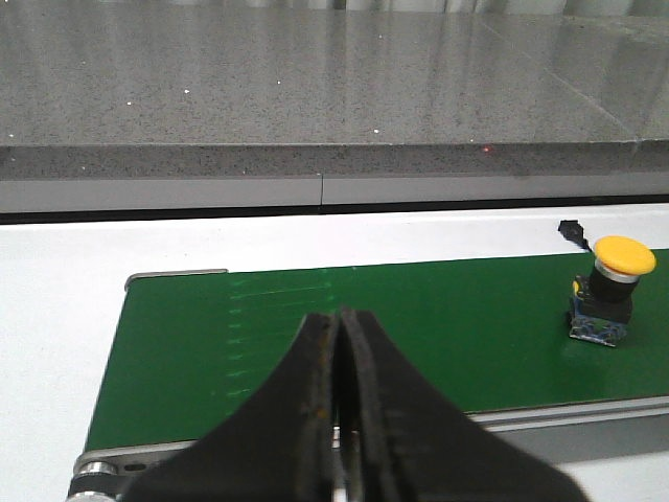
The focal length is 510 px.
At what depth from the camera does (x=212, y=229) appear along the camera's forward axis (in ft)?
1.922

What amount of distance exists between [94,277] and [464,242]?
396 mm

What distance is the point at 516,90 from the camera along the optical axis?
73.5cm

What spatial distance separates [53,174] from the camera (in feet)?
1.805

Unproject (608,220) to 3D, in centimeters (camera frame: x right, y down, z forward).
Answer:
(33.8, -1.0, 63.8)

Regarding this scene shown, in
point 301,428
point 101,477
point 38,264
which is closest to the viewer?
point 301,428

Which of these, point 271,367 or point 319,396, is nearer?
point 319,396

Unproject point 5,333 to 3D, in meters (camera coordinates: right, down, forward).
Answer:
(-0.283, 0.090, 0.444)

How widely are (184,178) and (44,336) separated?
0.213 meters

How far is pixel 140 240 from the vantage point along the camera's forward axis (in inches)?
22.14

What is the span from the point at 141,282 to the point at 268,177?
219mm

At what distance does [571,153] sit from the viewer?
60.9cm

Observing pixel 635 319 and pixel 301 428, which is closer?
pixel 301 428

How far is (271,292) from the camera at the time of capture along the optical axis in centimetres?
40.7

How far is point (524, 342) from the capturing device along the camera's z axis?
37.3 centimetres

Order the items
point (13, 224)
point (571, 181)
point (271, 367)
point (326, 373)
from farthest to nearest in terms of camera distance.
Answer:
point (571, 181)
point (13, 224)
point (271, 367)
point (326, 373)

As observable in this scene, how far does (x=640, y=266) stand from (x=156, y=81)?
0.607 m

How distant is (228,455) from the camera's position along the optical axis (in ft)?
0.200

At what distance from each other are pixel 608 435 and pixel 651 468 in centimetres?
5.0

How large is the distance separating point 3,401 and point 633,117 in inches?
29.41

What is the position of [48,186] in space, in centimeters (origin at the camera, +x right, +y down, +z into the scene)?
(-31.1, -4.5, 56.0)

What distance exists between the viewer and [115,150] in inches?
21.24
